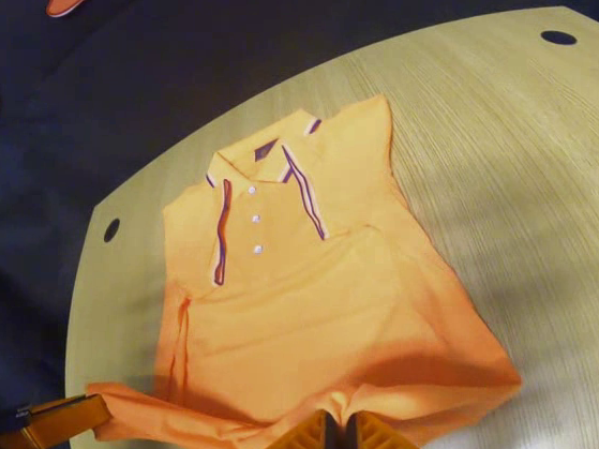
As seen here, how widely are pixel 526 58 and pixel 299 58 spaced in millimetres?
348

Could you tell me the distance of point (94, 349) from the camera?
0.43 meters

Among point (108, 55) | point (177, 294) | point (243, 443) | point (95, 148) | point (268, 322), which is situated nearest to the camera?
point (243, 443)

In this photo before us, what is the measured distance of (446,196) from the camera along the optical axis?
0.27 meters

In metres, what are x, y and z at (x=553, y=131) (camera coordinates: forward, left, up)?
(0.250, -0.233, 0.112)

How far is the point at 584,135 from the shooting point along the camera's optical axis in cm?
22.9

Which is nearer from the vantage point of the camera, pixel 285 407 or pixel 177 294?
pixel 285 407

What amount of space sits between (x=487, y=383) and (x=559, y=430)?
67 millimetres

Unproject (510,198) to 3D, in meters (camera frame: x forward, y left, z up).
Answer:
(0.240, -0.169, 0.029)

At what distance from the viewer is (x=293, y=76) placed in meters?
0.55

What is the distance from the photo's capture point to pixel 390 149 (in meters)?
0.34

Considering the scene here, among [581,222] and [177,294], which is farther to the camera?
[177,294]

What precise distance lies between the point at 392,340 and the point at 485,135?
233 millimetres

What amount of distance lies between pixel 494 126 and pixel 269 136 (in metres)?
0.28

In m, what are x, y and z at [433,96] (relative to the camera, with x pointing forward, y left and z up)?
(0.353, -0.148, 0.173)

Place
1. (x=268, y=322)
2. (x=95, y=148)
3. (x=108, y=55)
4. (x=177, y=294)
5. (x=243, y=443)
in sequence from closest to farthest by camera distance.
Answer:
(x=243, y=443), (x=268, y=322), (x=177, y=294), (x=108, y=55), (x=95, y=148)

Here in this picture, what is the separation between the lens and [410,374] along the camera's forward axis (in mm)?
203

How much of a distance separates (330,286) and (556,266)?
18.0cm

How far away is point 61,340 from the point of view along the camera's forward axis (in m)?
0.80

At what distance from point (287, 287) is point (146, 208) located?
1.241 feet

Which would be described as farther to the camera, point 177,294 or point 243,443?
point 177,294

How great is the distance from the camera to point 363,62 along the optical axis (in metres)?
0.47

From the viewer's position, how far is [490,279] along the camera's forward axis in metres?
0.22
